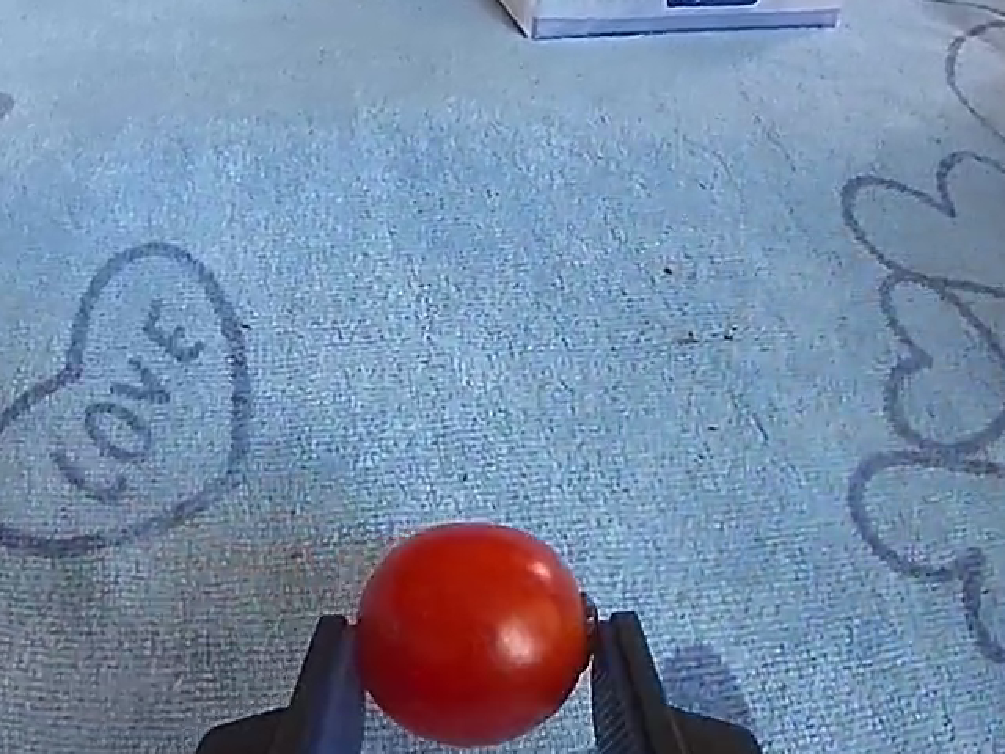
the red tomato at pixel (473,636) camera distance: 10.8 cm
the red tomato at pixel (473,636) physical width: 2.8 cm
